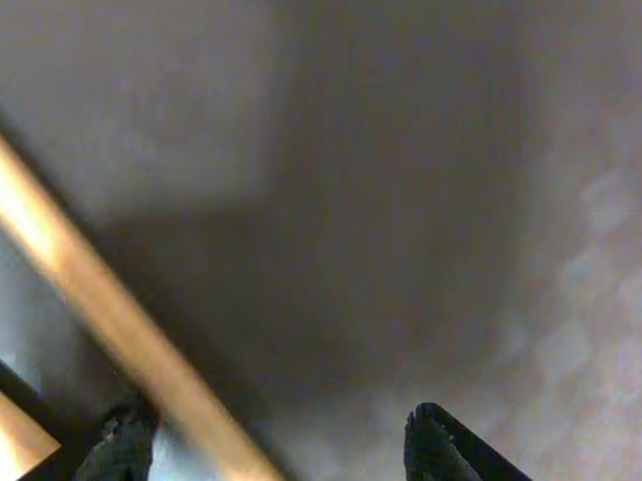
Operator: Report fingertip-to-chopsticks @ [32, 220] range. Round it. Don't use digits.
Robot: six centimetres
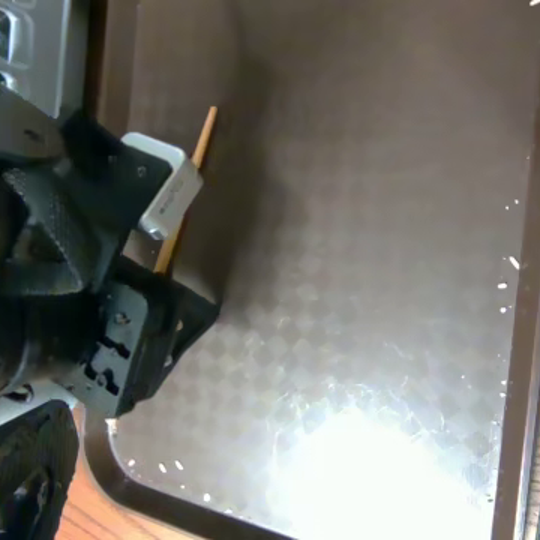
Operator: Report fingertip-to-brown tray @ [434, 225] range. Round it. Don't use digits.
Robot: twenty centimetres
